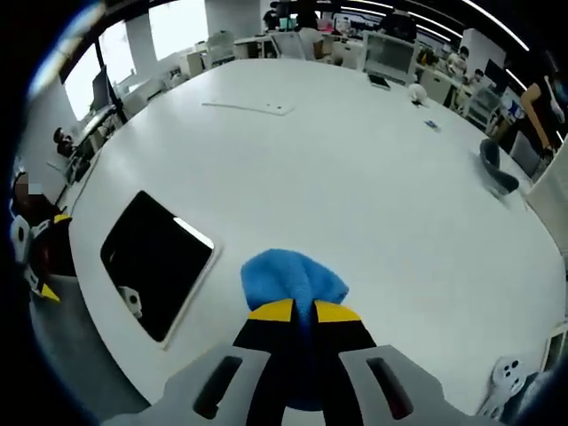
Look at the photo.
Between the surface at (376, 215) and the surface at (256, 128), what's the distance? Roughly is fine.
About 11 inches

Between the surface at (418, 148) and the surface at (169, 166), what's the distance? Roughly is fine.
About 21 inches

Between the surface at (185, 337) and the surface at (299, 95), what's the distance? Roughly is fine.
About 23 inches

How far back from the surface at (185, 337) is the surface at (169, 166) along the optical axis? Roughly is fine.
About 6 inches

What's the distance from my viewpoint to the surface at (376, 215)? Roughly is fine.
About 10 inches

